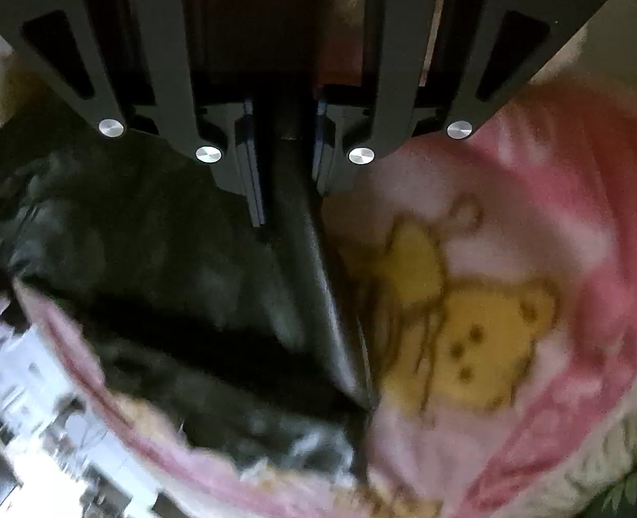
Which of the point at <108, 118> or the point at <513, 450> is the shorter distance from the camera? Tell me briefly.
It's the point at <108, 118>.

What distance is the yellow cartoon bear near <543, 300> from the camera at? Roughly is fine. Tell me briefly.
165 mm.

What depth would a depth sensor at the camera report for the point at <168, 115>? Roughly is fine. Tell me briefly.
64 mm or so.

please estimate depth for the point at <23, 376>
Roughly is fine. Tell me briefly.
975 mm.

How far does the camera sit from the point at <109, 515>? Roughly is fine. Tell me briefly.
Roughly 1450 mm.

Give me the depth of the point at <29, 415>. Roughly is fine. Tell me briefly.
969 mm.

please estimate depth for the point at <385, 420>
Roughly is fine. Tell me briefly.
Close to 279 mm.

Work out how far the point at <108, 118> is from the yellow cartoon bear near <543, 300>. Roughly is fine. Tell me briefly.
roughly 229 mm

